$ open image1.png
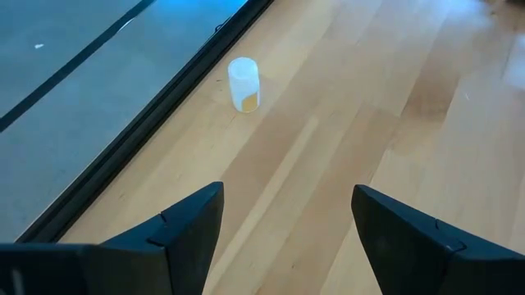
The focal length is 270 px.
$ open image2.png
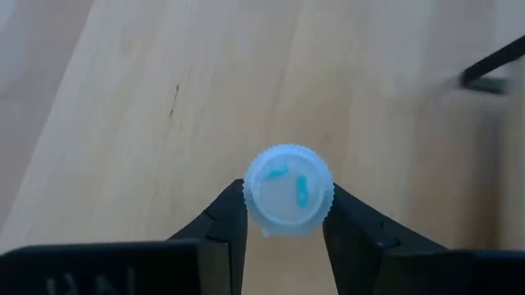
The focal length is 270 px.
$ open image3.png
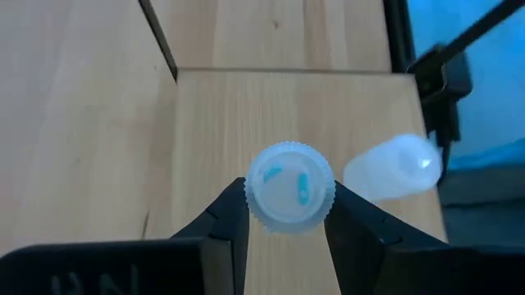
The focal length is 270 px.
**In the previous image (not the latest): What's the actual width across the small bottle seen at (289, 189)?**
Approximately 3.2 cm

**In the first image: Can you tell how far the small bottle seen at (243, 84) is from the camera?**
Approximately 28.1 cm

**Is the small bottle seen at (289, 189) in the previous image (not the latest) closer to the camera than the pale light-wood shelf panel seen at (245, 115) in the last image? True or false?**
True

